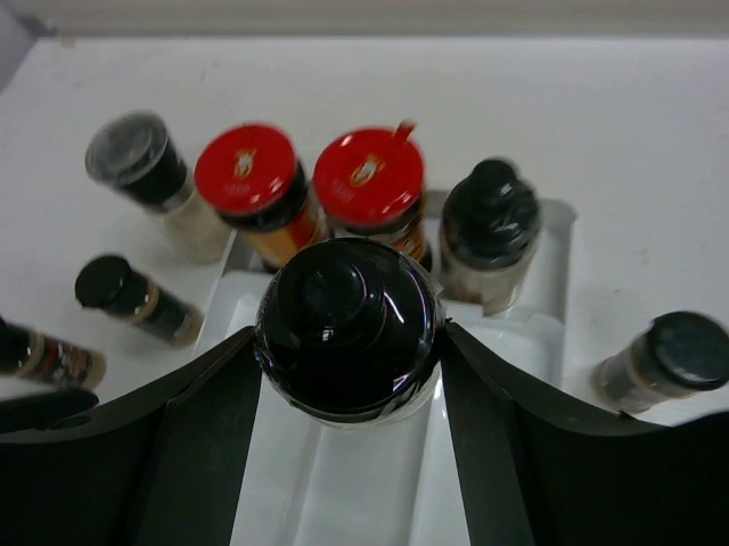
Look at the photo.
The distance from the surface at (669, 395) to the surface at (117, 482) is 0.27 m.
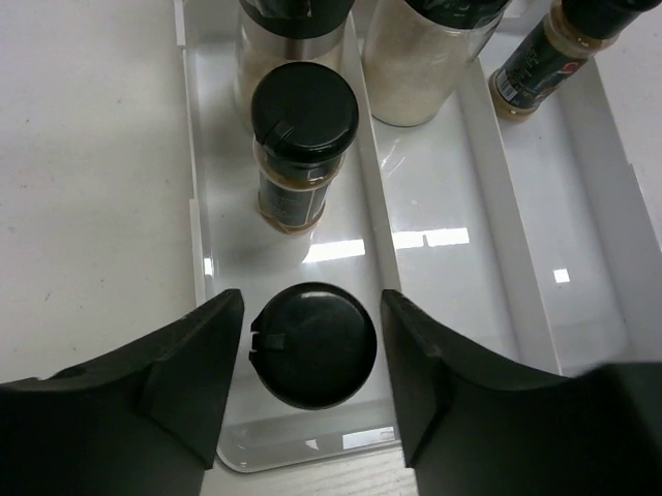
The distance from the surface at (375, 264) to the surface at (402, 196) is 0.05 m.
